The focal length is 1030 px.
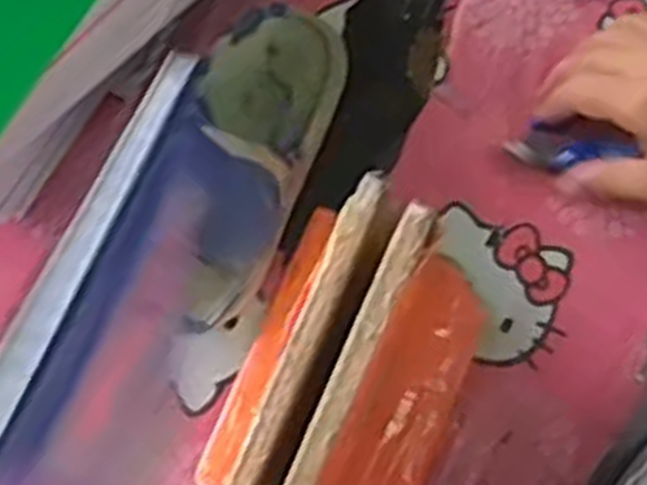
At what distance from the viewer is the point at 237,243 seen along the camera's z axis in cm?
51.8

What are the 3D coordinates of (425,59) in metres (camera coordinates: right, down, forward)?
(0.056, -0.101, 0.561)

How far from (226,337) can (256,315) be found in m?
0.018

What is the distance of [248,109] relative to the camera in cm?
55.3

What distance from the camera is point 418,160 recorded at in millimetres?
542

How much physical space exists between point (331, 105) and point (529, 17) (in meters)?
0.126

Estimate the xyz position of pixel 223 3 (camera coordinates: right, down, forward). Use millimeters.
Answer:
(-53, -128, 555)

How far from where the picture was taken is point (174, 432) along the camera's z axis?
528 mm

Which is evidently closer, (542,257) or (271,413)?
(271,413)

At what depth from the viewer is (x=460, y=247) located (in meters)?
0.530

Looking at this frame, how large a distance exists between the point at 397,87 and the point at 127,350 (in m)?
0.193

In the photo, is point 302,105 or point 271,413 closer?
point 271,413

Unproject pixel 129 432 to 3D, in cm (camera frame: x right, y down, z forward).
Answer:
(-9.1, 9.0, 52.4)

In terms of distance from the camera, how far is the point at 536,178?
53.1cm

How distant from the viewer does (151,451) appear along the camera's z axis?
0.526 meters

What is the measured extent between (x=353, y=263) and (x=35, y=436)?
0.606 feet

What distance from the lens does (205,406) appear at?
531 mm

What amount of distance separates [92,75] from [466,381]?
0.237 m

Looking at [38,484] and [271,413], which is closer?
[271,413]

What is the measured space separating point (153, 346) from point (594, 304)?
220 millimetres

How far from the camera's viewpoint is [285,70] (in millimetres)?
555
